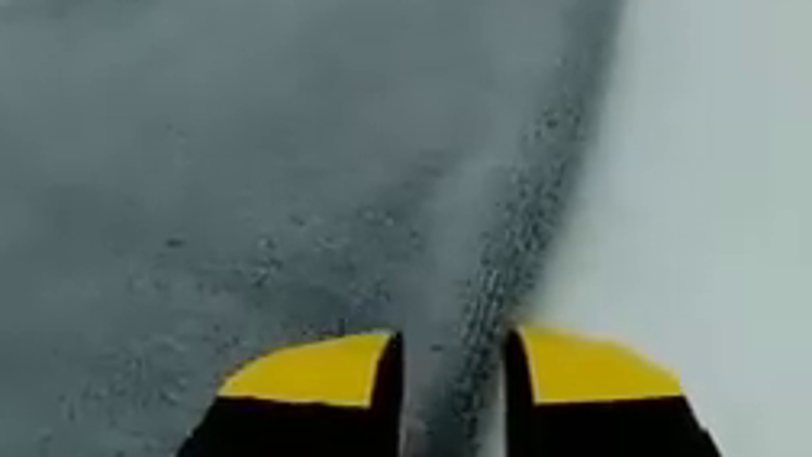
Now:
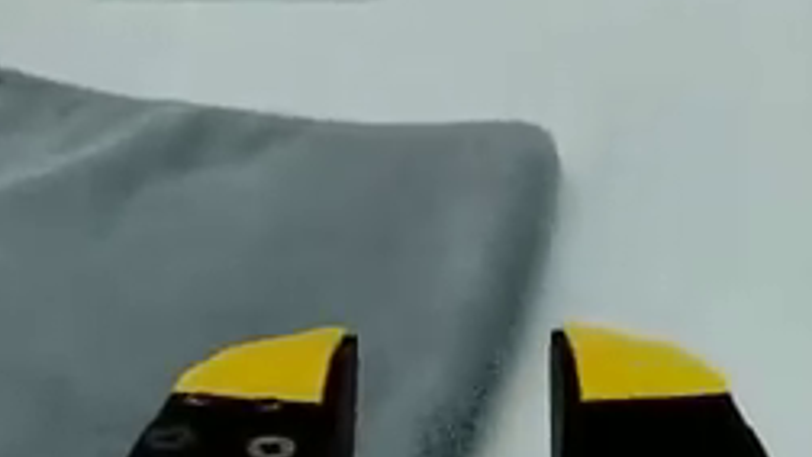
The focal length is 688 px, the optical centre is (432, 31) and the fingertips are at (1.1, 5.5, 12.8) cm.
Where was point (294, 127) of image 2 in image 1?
out of view
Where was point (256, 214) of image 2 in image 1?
[294, 4]
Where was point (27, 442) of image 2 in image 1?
[31, 251]
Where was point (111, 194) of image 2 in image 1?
out of view
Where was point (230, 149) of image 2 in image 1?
out of view
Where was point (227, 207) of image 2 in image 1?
out of view
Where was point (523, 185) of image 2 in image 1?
out of view
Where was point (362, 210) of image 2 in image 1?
out of view
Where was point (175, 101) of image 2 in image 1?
out of view
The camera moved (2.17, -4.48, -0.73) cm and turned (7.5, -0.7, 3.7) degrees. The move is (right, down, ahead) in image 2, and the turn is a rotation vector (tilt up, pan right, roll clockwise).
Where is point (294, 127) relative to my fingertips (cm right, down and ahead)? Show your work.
In image 1: out of view, so can't triangulate
Depth by eye: about 29.9 cm
Right of the camera: about -6.1 cm
Down from the camera: about 4.3 cm
From the fingertips = (right, down, depth) - fingertips = (-6.1, 4.3, 29.9) - (1.1, 5.5, 12.8) = (-7.2, -1.2, 17.1) cm
Is that point where the fingertips would close? no
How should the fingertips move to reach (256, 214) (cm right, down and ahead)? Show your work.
In image 1: (294, 4)
Lens distortion: too large to triangulate
Depth by eye: about 25.6 cm
Right of the camera: about -6.9 cm
Down from the camera: about 7.2 cm
From the fingertips = (right, down, depth) - fingertips = (-6.9, 7.2, 25.6) - (1.1, 5.5, 12.8) = (-8.0, 1.7, 12.8) cm
Is that point where the fingertips would close? no
